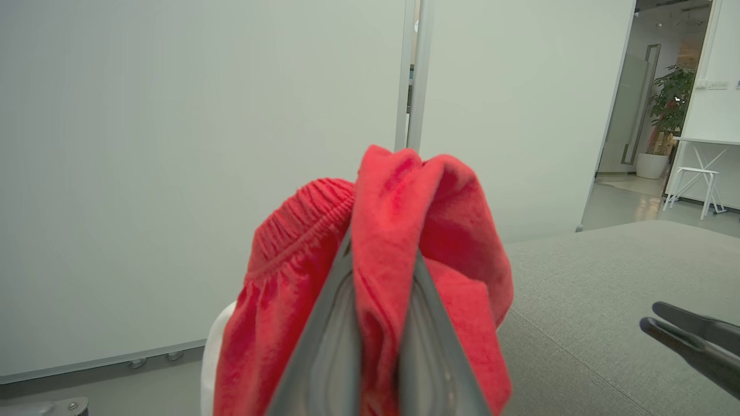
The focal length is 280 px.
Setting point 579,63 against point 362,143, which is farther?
point 579,63

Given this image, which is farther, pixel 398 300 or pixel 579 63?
pixel 579 63

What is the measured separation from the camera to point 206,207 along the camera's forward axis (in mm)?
629

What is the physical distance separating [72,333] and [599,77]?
181.2 centimetres

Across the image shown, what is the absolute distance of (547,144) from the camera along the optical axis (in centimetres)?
106.5

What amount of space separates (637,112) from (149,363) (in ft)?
18.965

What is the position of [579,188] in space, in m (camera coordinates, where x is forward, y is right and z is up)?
(1.231, 0.915, 0.049)

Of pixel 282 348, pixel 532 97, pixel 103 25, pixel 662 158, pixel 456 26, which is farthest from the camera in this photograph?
pixel 662 158

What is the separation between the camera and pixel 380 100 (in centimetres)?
74.0

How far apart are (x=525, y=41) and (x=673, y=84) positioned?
482.3cm

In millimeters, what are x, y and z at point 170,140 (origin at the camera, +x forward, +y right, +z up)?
(567, -407, 119)

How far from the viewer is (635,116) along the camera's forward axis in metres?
3.997

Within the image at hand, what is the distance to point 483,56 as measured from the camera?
2.753ft

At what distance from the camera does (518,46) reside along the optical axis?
0.884 metres

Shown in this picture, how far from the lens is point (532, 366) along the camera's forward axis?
0.432 m

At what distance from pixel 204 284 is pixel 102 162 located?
1.093ft

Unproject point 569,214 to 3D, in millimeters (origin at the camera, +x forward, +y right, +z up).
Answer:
(1253, 886, -69)

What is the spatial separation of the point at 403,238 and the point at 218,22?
672 millimetres

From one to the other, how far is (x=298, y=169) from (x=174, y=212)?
28.1cm

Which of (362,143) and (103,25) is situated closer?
(103,25)

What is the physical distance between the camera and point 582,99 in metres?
1.085

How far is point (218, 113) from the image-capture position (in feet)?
1.939

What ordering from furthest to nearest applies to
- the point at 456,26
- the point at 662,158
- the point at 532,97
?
the point at 662,158
the point at 532,97
the point at 456,26
